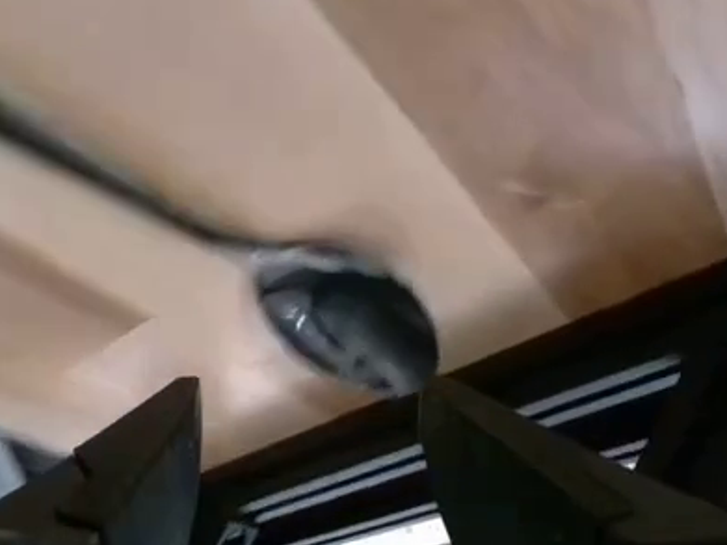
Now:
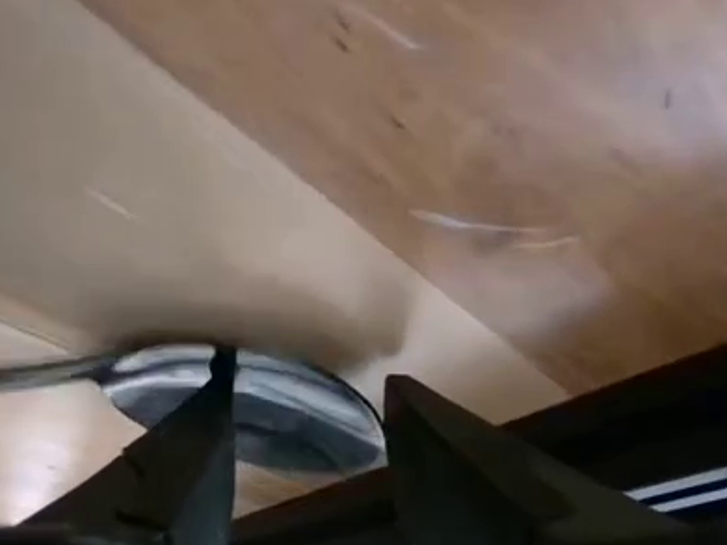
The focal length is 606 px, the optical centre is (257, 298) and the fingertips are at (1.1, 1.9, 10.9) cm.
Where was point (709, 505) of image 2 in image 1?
[658, 391]
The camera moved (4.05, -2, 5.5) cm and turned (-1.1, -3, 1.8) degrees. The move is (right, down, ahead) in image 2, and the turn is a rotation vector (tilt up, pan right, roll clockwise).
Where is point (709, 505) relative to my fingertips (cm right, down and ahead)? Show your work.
Same point in image 1: (658, 391)
Lens distortion: small
With the camera's turn undone = (658, 391) rotated by (1.1, 3, -1.8) degrees = (707, 369)
Disparity in y = 369 - 505 = -136 px
Pixels from centre = 369 - 298 = 71 px
Depth = (focal length × move down - pixels from centre × move ahead) / disparity = (606 × (-2) - 71 × 5.5) / (-136) = (-1212 - 390.5) / (-136) = -1602.5 / (-136) = 11.8 cm
Right of the camera = (x - centre x) × depth / focal length = (709 - 257) × 11.8 / 606 = 8.8 cm
Down from the camera = (y - centre y) × depth / focal length = (505 - 298) × 11.8 / 606 = 4.0 cm
From the fingertips = (right, down, depth) - fingertips = (8.8, 4.0, 11.8) - (1.1, 1.9, 10.9) = (7.7, 2.1, 0.9) cm
Is that point where the fingertips would close? no
